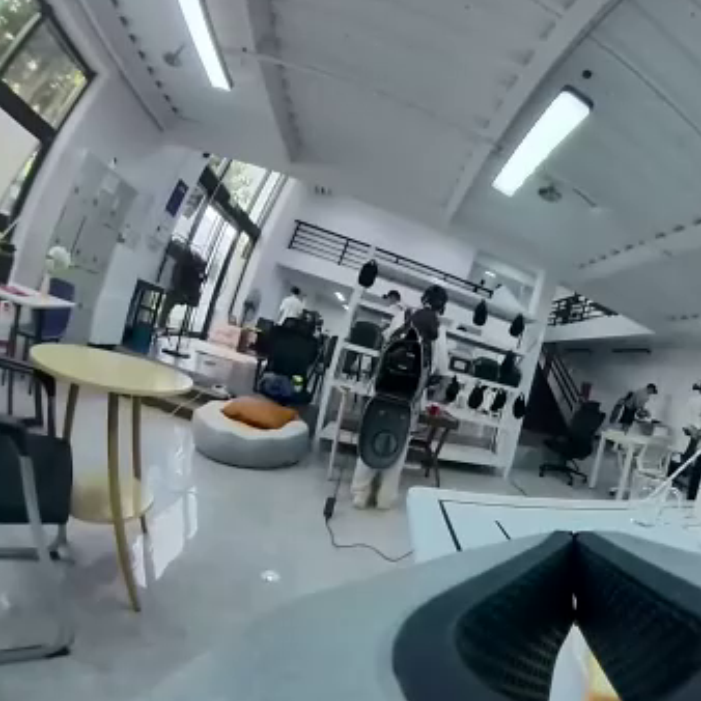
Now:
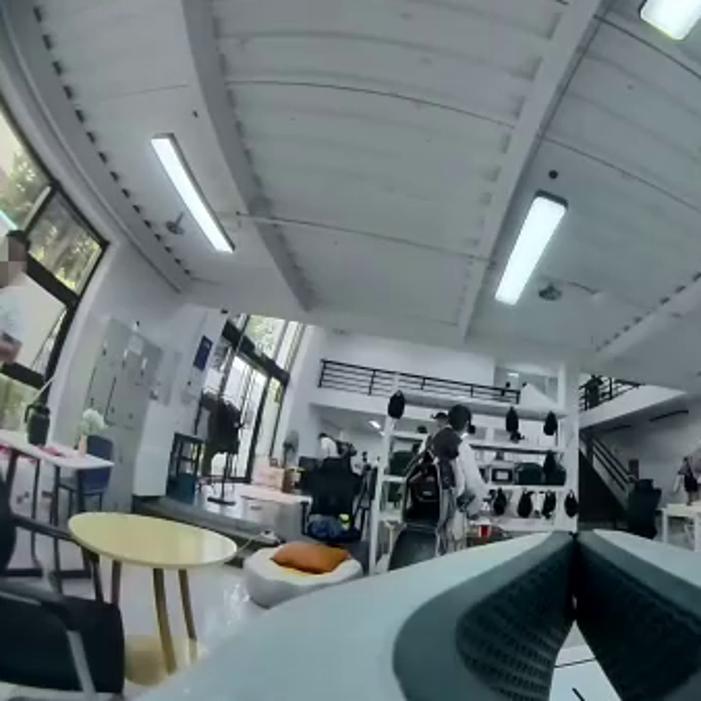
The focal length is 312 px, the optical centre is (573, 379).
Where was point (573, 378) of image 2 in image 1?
[549, 289]
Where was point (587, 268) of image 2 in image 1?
[594, 178]
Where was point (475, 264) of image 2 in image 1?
[481, 145]
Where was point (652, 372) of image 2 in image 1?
[627, 303]
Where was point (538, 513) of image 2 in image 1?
[486, 408]
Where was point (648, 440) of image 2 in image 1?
[605, 368]
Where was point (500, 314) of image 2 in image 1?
[493, 203]
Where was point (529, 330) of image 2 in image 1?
[518, 227]
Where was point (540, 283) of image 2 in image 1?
[542, 180]
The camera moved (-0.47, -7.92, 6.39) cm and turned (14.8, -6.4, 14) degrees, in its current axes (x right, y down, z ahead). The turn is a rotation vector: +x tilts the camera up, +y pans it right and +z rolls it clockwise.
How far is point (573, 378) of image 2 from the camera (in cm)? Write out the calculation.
Match in image 1: (549, 289)
Lens distortion: small
Without the rotation = (549, 289) rotated by (-14.8, 6.4, -14) degrees = (573, 375)
Parallax in y = 375 - 378 = -3 px, too small to triangulate
Depth ≈ 423.4 cm
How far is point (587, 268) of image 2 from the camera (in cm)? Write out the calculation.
Match in image 1: (594, 178)
Lens distortion: too large to triangulate
Depth ≈ 276.2 cm
